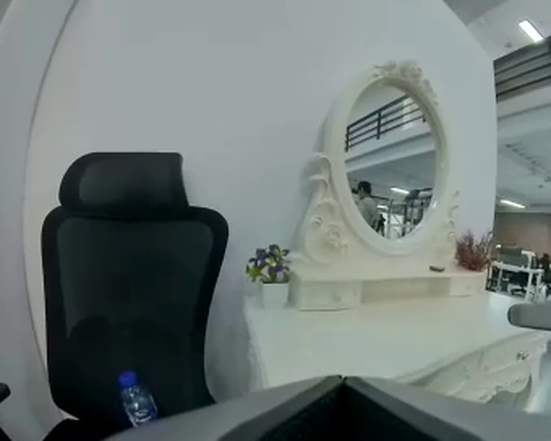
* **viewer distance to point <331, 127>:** 71.2 centimeters.
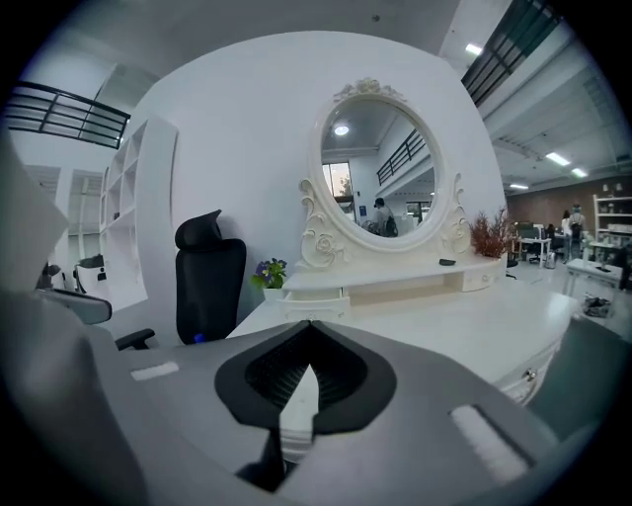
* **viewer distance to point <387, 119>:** 47.4 centimeters.
